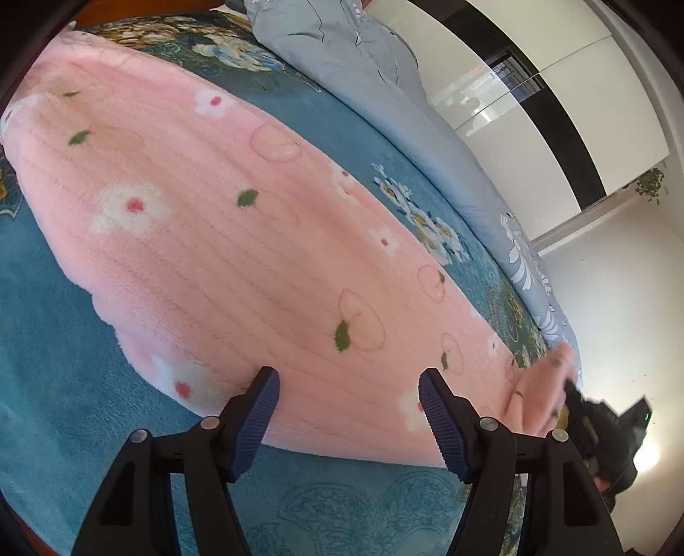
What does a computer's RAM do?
Temporarily stores data in use

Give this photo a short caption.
Gripper over pink fleece on a bed

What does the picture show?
A black two-fingered gripper is above a pink fleecy fabric with flowers and green leaves, spread on a blue floral bed cover, with a second gripper at the right and a white cabinet behind.

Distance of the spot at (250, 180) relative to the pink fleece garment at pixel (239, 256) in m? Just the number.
0.057

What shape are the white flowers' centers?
Roughly round

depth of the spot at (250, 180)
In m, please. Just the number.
0.147

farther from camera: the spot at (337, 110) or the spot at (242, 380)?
spot at (337, 110)

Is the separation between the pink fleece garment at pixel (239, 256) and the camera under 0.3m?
Yes.

